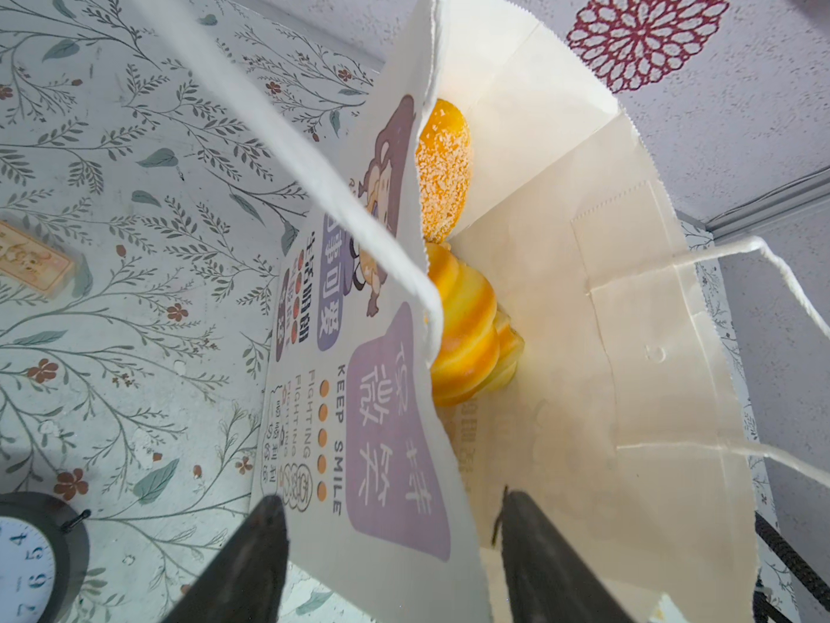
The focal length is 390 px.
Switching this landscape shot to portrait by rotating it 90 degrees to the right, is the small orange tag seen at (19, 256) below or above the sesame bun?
Above
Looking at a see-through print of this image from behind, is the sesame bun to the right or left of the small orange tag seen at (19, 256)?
Left
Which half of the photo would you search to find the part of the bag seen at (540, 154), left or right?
Right
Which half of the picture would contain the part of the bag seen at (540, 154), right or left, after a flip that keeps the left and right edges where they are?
Right
